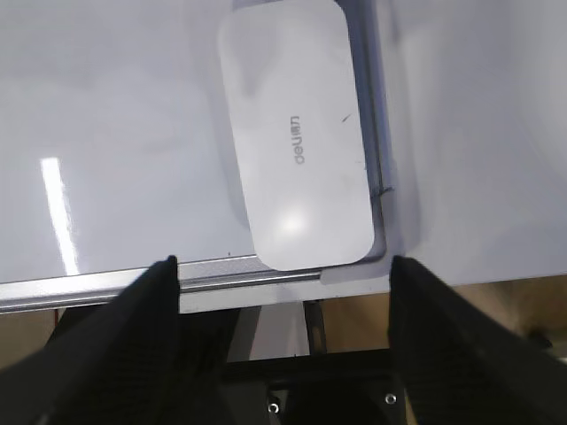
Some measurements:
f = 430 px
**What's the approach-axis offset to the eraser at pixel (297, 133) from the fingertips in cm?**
10.0

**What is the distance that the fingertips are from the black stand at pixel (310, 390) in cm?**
17.7

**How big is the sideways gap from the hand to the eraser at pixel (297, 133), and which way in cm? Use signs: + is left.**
-0.9

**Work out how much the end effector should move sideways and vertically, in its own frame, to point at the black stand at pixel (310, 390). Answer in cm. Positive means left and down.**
-1.9, 14.8

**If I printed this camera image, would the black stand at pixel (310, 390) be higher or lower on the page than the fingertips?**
lower

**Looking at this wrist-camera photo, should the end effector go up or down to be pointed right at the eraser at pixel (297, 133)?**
up

